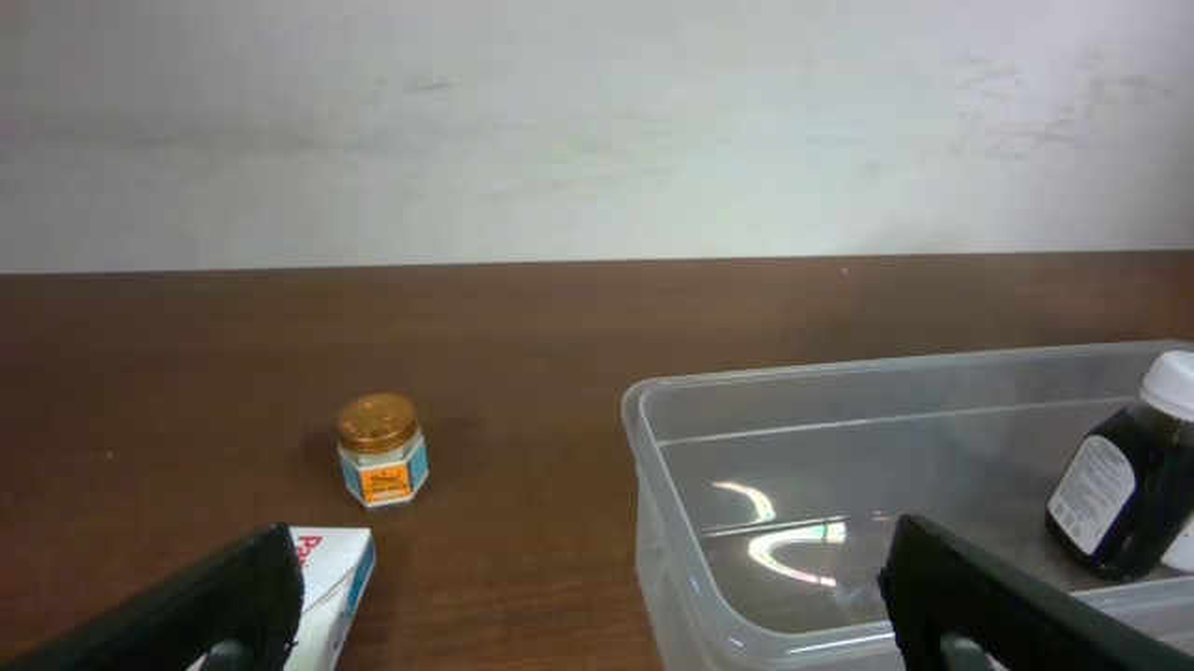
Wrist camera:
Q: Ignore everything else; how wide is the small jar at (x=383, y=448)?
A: 1.6 in.
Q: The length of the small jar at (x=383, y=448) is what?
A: 2.3 in.
